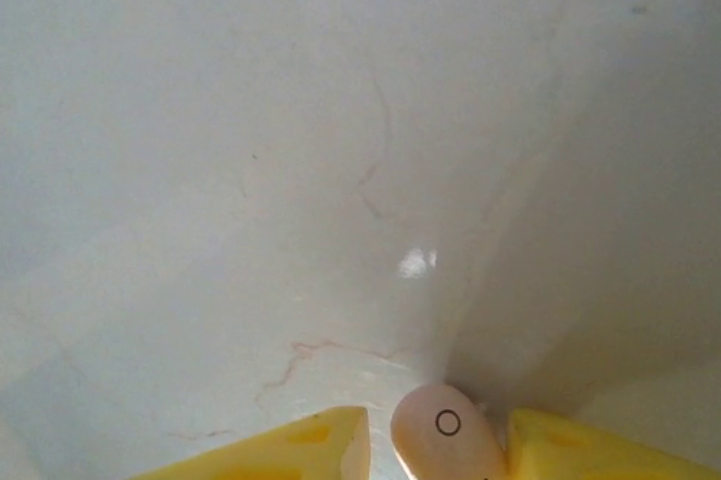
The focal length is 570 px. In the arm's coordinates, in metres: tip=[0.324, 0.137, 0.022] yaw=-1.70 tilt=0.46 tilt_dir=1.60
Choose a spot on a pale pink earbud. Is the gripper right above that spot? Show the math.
Pale pink earbud: at (444, 450)
Where the gripper would land: (438, 433)
Error right in the image ≈ 0.003 m
Error up in the image ≈ 0.000 m
Image right, in the arm's axes = (cos(yaw), sin(yaw)) = (cos(-1.70), sin(-1.70)) = (-0.129, -0.992)
Image up, in the arm's axes = (-sin(yaw), cos(yaw)) = (0.992, -0.129)
Move = error right × image right + error up × image up = 0.003 × (-0.129, -0.992) + 0.000 × (0.992, -0.129) = (0.000, -0.003) m
Target = tip + move = (0.324, 0.137) + (0.000, -0.003) = (0.324, 0.134) m
Distance to move = √(0.000² + (-0.003)²) = 0.003 m
Lined up (within 0.02 m)? 0.003 < 0.02, so yes
